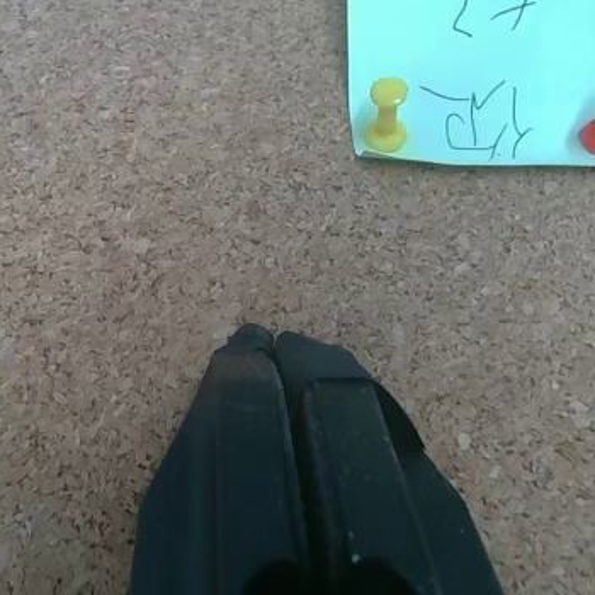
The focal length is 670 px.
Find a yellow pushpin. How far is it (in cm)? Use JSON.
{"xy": [388, 133], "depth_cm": 12.6}
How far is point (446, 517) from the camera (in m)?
0.065
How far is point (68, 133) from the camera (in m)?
0.129
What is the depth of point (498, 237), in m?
0.118
